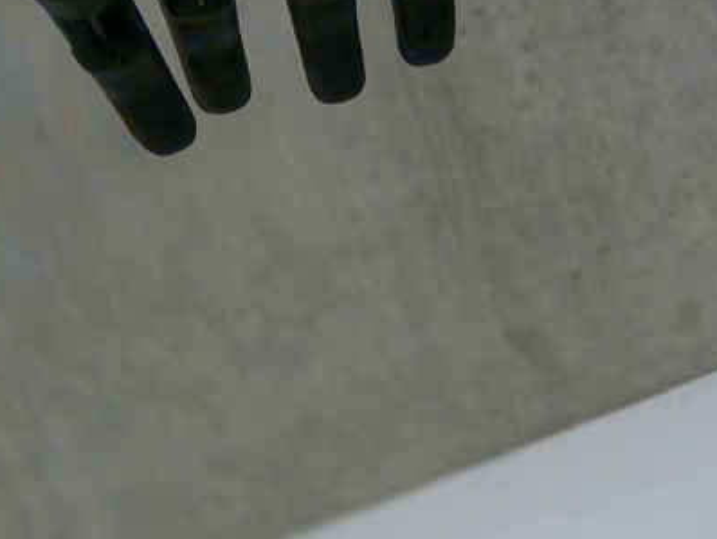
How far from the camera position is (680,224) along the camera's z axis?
70.7 centimetres

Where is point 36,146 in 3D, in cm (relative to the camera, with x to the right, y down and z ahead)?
(-27.4, -10.4, 64.7)

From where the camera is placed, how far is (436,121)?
2.218ft

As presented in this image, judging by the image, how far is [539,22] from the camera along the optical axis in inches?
26.71

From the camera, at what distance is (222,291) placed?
670 millimetres

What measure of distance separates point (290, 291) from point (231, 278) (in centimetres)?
5.5

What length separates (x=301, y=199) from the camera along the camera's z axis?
670 millimetres

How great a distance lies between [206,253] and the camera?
26.23 inches

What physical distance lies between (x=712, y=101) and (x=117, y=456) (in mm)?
681

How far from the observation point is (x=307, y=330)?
0.680 metres

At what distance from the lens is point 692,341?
71.8cm

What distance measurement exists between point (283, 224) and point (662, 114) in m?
0.394

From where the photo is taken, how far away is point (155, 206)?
65.9 centimetres

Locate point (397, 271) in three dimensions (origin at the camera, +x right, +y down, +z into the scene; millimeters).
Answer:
(38, 2, 684)

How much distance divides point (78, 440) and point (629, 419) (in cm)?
52.7

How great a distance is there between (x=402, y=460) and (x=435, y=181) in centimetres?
27.8

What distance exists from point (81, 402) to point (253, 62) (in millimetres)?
345

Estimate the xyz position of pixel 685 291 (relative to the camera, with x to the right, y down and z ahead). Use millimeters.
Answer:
(345, 22, 713)
